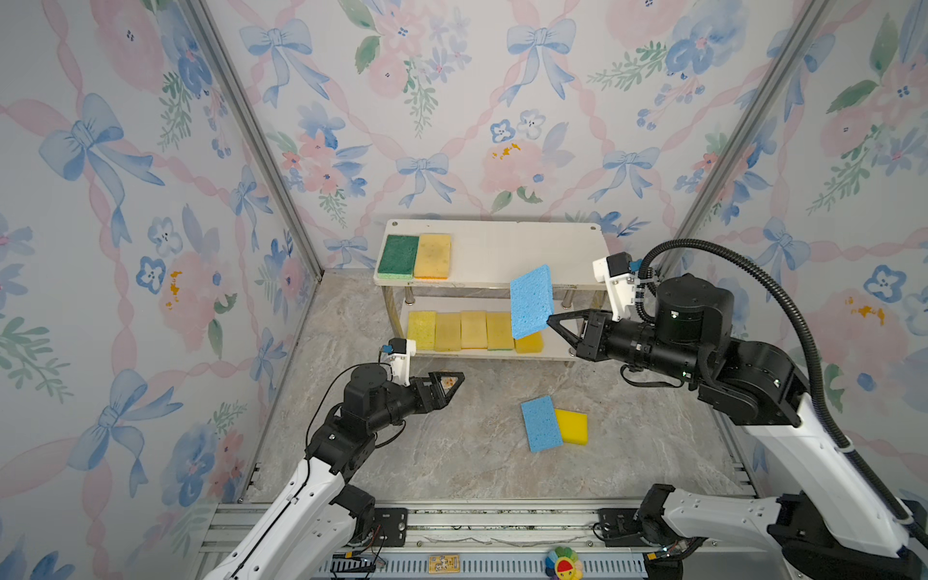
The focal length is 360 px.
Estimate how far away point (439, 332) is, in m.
0.982
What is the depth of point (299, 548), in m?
0.557
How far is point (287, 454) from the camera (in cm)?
85.5
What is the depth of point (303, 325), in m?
1.148
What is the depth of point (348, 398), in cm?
55.8
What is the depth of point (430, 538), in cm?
74.5
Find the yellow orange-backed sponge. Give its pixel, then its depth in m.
(473, 332), 0.975 m
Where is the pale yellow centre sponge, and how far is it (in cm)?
(448, 325), 99.1 cm
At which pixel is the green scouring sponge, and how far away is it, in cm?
(398, 254), 74.9 cm
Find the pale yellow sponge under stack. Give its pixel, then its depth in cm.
(433, 261), 74.0 cm
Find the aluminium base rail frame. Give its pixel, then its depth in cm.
(541, 540), 75.7 cm
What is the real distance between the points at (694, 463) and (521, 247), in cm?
65.0
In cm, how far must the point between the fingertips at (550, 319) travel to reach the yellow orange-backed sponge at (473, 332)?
43.3
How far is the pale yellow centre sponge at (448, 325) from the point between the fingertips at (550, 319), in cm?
47.1
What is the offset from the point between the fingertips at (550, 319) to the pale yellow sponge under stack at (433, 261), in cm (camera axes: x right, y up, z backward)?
-20.0, 11.3, -18.1
